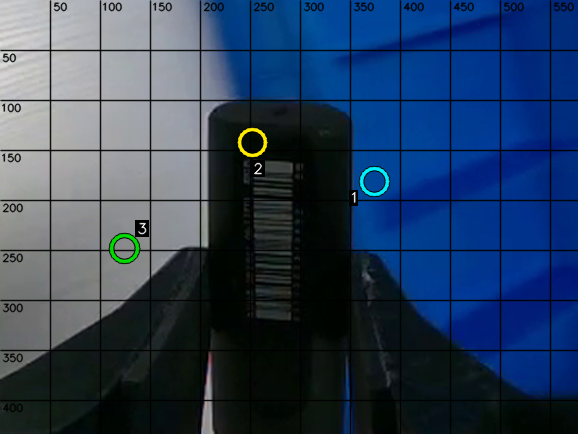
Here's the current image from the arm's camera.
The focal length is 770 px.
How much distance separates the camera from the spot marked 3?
approximately 351 millimeters

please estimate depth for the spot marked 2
approximately 127 millimeters

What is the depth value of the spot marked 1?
approximately 416 millimeters

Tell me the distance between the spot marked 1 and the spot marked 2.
approximately 294 millimeters

